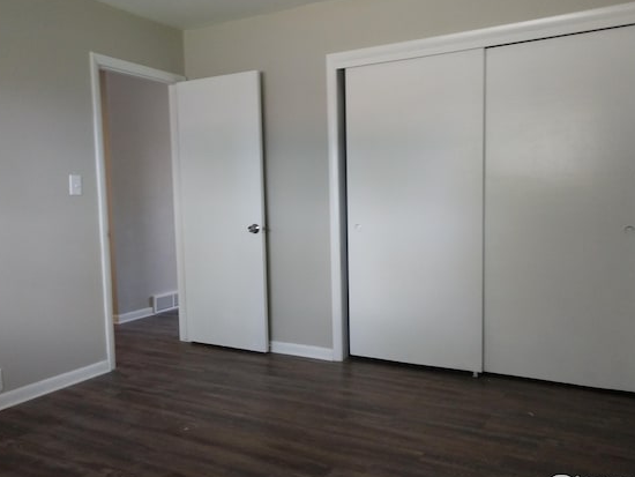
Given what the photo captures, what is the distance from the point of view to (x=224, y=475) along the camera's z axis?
2124 mm

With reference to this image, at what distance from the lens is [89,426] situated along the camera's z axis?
2.63 m

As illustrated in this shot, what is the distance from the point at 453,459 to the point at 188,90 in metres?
3.10

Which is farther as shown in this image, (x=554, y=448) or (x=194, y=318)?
(x=194, y=318)

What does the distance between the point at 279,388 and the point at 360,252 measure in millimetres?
1038

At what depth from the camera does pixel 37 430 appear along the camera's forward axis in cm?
259

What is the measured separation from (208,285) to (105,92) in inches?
88.7

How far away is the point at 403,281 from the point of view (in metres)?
3.37

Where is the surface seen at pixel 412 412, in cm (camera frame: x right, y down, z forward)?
(50, 91, 271)

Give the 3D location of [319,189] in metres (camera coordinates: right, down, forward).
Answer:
(0.01, -0.34, 3.59)

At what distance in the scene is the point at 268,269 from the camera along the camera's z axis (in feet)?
12.6

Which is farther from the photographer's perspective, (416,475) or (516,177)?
(516,177)

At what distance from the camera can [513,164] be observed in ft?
9.93

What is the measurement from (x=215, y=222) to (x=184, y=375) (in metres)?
1.16

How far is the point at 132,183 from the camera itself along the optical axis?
5106mm

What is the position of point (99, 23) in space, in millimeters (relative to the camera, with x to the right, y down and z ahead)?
(-1427, -1408, 3407)

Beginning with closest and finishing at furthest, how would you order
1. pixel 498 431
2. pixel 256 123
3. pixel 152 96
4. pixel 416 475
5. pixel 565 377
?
pixel 416 475 < pixel 498 431 < pixel 565 377 < pixel 256 123 < pixel 152 96

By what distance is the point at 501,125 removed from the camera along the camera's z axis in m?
3.05

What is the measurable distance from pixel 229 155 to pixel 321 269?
109 cm

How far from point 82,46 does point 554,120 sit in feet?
9.49

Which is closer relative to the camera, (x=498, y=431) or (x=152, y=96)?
(x=498, y=431)

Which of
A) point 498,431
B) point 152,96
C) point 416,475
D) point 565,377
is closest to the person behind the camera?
point 416,475

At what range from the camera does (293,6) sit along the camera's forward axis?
11.7 feet
